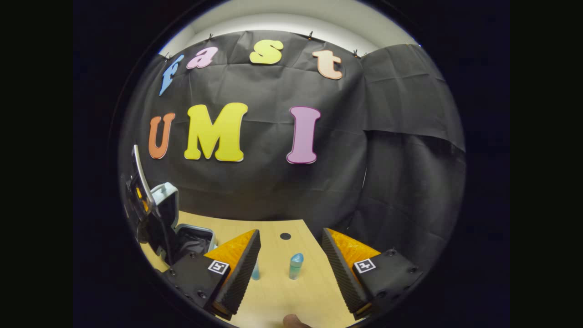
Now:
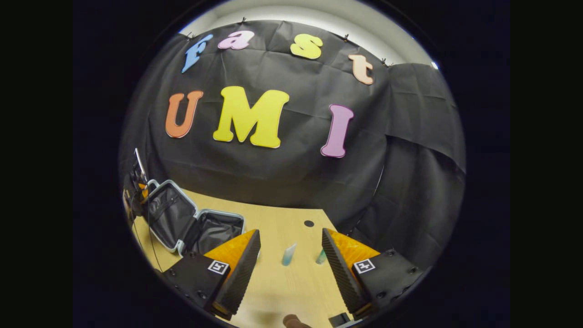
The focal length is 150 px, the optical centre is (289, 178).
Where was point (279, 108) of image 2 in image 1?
[239, 120]
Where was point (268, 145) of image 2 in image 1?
[232, 159]
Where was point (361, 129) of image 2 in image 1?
[333, 128]
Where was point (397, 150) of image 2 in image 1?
[379, 145]
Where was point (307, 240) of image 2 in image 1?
[285, 254]
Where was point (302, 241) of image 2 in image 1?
[279, 255]
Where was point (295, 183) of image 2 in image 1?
[268, 194]
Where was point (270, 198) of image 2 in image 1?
[245, 212]
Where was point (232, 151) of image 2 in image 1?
[201, 169]
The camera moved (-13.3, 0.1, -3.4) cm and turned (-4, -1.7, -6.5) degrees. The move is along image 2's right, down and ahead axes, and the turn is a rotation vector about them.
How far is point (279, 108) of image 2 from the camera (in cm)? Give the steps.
In image 1: (239, 120)
Lens distortion: too large to triangulate
Depth by eye ≈ 66.7 cm
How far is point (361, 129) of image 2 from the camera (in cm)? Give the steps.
In image 1: (333, 128)
Lens distortion: too large to triangulate
Depth by eye ≈ 79.4 cm
